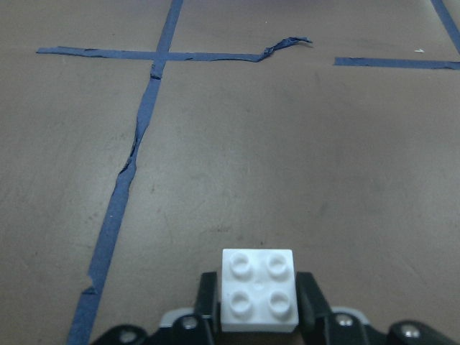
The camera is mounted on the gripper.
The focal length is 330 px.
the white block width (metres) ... 0.031
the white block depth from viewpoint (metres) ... 0.139
